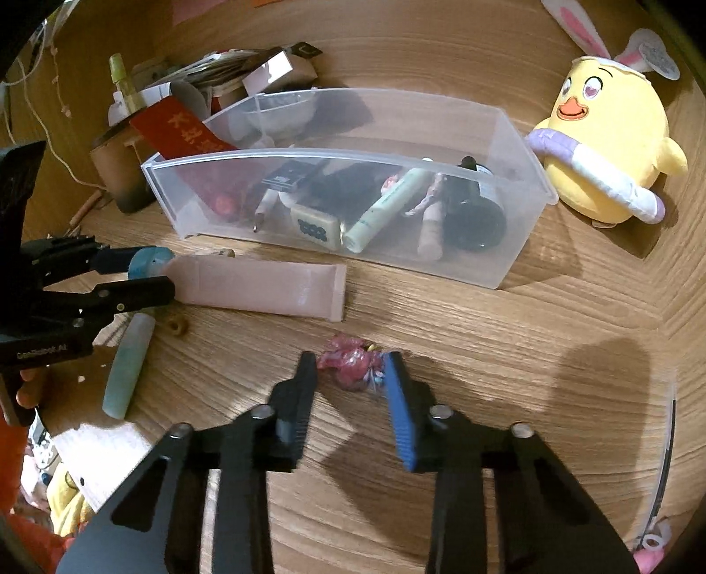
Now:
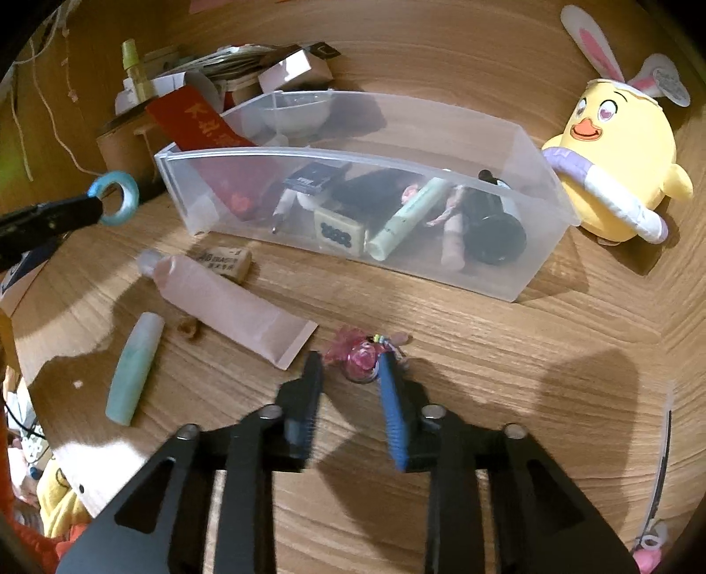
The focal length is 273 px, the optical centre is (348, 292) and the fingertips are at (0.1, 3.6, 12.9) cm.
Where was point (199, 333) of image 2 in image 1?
[187, 330]
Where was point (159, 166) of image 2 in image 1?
[145, 175]
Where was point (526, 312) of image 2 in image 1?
[511, 299]
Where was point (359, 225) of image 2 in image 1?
[333, 219]
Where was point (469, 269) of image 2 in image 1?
[448, 257]
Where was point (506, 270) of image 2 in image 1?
[487, 257]
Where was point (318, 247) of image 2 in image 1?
[297, 242]
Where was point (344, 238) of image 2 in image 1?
[320, 233]
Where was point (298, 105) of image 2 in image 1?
[282, 106]
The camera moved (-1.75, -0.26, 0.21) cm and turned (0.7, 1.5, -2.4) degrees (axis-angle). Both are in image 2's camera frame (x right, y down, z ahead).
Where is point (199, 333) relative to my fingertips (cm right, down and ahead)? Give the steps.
Match in image 1: (187, 330)
Lens distortion: too large to triangulate
Depth ≈ 14.3 cm
Right of the camera ≈ -8.8 cm
Down from the camera ≈ 2.4 cm
Offset = (right, down, depth) - fingertips = (-8.8, 2.4, 14.3) - (0.1, 3.6, 12.9) = (-8.9, -1.2, 1.4) cm
Would the fingertips close on that exact spot? no
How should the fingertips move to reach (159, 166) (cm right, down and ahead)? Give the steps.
Match in image 1: (145, 175)
Lens distortion: too large to triangulate
Depth ≈ 14.3 cm
Right of the camera ≈ -13.4 cm
Down from the camera ≈ -8.9 cm
Offset = (right, down, depth) - fingertips = (-13.4, -8.9, 14.3) - (0.1, 3.6, 12.9) = (-13.5, -12.5, 1.4) cm
Would the fingertips close on that exact spot? no
